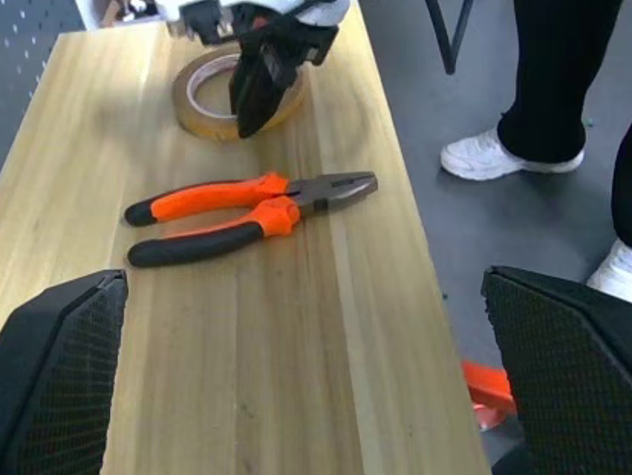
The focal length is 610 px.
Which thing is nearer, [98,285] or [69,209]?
[98,285]

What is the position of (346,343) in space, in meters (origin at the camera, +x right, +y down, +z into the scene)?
(0.015, 0.055, 0.316)

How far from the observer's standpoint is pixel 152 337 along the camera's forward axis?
323mm

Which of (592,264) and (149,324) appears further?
(592,264)

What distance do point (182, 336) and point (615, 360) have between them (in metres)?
0.275

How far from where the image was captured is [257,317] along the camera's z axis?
329 mm

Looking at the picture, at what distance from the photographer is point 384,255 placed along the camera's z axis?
0.356 meters

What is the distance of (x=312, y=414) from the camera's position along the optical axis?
28.9 centimetres

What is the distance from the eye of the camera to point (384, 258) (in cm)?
35.4

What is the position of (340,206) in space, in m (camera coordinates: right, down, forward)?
(0.015, -0.020, 0.383)

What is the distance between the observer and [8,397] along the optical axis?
0.061 metres

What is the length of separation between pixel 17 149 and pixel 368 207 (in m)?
0.271

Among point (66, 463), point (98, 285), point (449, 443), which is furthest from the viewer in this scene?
point (449, 443)

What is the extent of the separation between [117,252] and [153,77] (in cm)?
20.2

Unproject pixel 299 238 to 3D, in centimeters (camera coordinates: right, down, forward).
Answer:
(-1.1, 0.0, 36.8)

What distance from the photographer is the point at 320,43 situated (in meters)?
0.389

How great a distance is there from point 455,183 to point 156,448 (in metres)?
1.154

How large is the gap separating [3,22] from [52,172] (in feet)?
0.447

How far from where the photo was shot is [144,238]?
0.377 meters

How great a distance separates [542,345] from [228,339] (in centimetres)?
24.8

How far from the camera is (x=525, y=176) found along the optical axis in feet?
4.428

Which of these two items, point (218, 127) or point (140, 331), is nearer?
point (140, 331)

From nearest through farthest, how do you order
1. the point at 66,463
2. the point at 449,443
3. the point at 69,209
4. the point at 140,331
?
1. the point at 66,463
2. the point at 449,443
3. the point at 140,331
4. the point at 69,209
